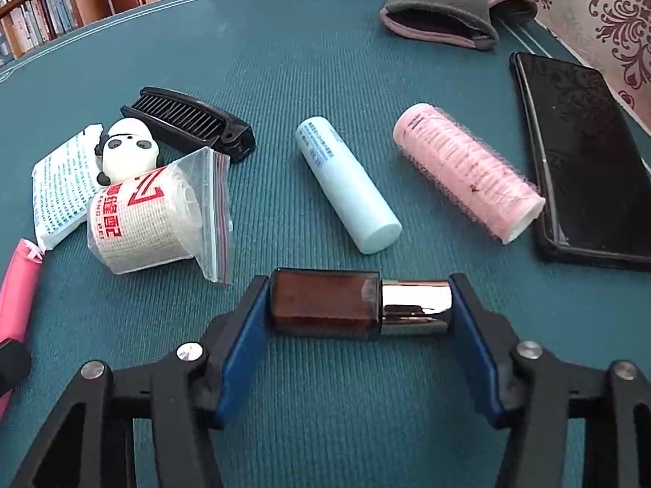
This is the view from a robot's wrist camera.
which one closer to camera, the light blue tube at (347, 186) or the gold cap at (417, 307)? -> The gold cap
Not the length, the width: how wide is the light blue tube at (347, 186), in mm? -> 18 millimeters
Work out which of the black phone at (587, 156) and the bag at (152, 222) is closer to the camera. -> The bag
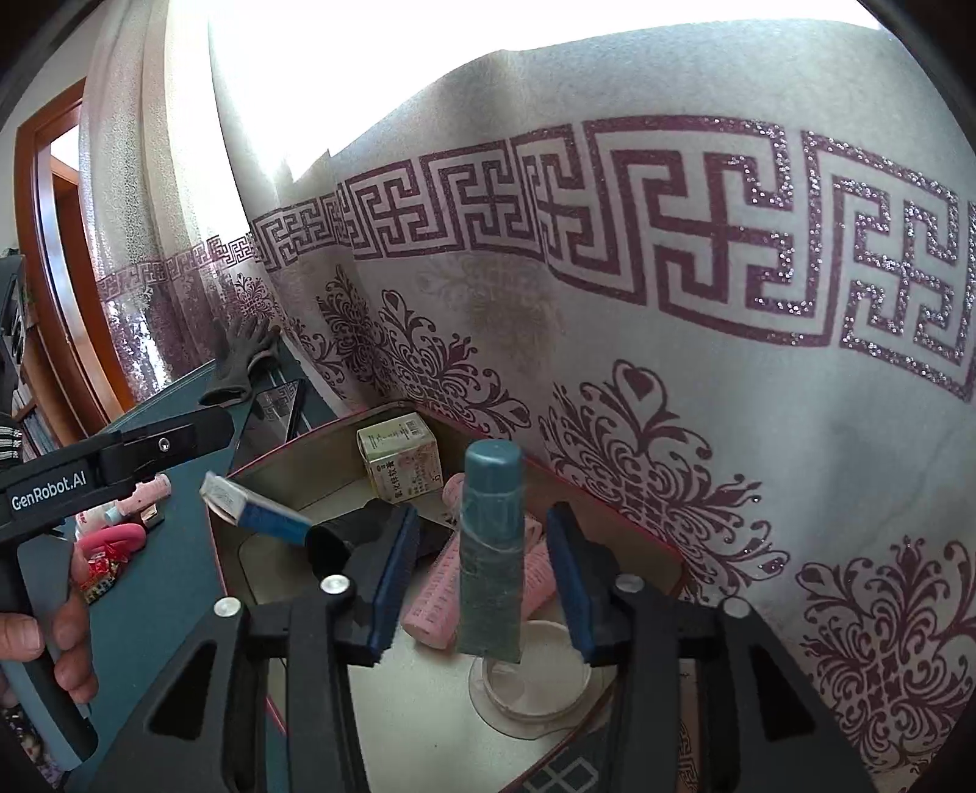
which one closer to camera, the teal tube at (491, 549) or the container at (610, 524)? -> The teal tube
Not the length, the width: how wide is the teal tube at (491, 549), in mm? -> 19 millimeters
